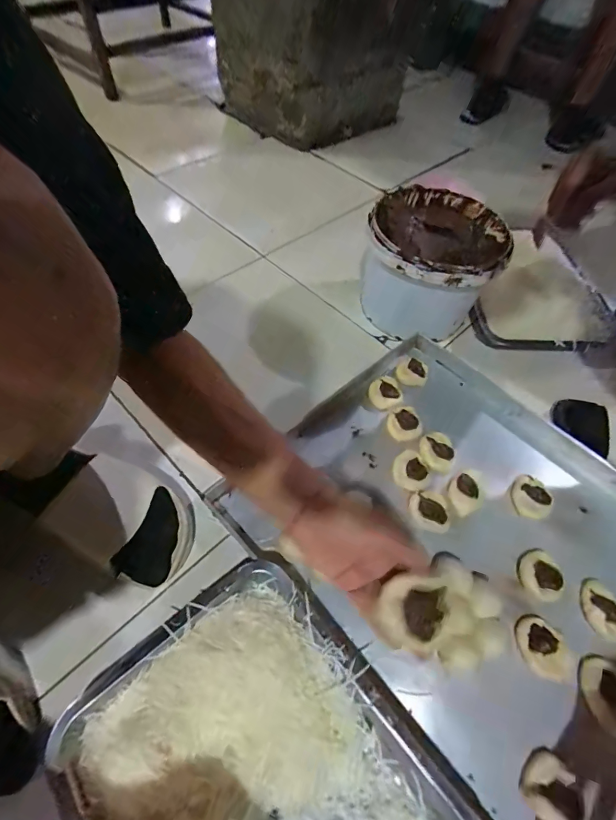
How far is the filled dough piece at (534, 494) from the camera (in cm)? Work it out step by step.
Edge pixels: (530, 476), (530, 519)
Physical size ~ 5.9 cm
Apparent size = 519 - 476 = 43 px
Focal length ~ 400 px
Depth = focal length * physical size / apparent size = 400 * 5.9 / 43 = 54.9 cm
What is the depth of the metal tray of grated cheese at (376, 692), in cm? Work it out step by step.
Edge pixels: (48, 787), (470, 787)
Physical size ~ 36.9 cm
Apparent size = 470 - 48 = 422 px
Depth = focal length * physical size / apparent size = 400 * 36.9 / 422 = 35.0 cm
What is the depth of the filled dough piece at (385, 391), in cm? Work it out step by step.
Edge pixels: (369, 402), (398, 385)
Physical size ~ 5.4 cm
Apparent size = sqrt((398 - 369)**2 + (402 - 385)**2) = 34 px
Depth = focal length * physical size / apparent size = 400 * 5.4 / 34 = 63.5 cm
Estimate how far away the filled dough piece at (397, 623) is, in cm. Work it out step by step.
Edge pixels: (417, 573), (417, 656)
Physical size ~ 6.5 cm
Apparent size = 656 - 573 = 83 px
Depth = focal length * physical size / apparent size = 400 * 6.5 / 83 = 31.3 cm
